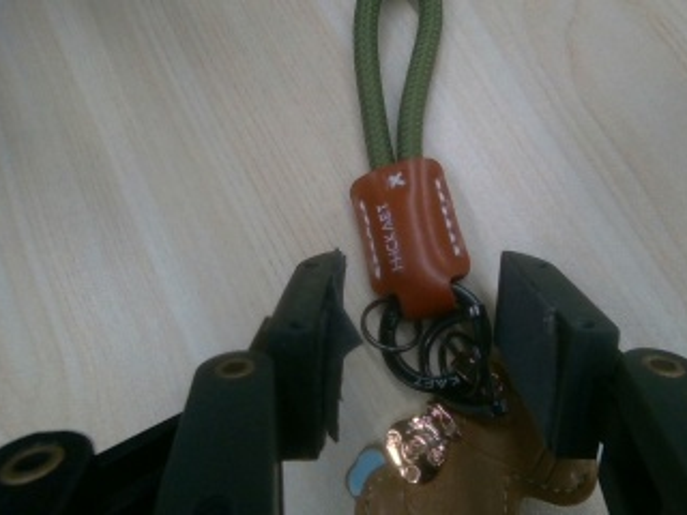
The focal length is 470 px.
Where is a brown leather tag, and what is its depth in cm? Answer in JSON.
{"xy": [413, 243], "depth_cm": 11.4}
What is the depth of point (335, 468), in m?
0.118
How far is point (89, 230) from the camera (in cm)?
14.0
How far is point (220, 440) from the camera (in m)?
0.056
